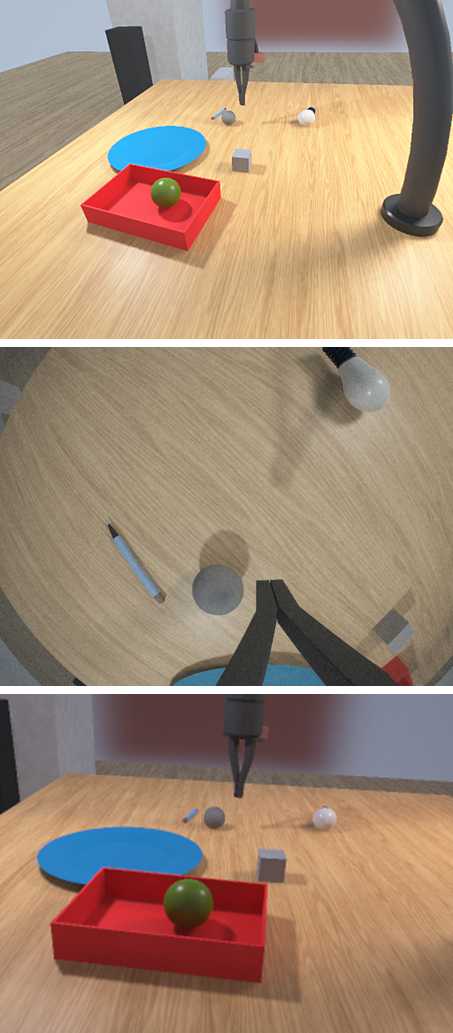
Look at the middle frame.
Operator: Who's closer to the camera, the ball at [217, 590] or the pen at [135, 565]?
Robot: The ball
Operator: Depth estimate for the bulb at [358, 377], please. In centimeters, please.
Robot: Roughly 11.1 centimeters
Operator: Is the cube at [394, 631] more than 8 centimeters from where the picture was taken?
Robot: Yes
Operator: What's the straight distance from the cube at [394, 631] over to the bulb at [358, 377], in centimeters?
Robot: Roughly 27.3 centimeters
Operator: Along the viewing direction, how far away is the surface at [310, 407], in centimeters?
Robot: Roughly 15.2 centimeters
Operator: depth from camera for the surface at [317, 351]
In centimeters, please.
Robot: Roughly 14.1 centimeters
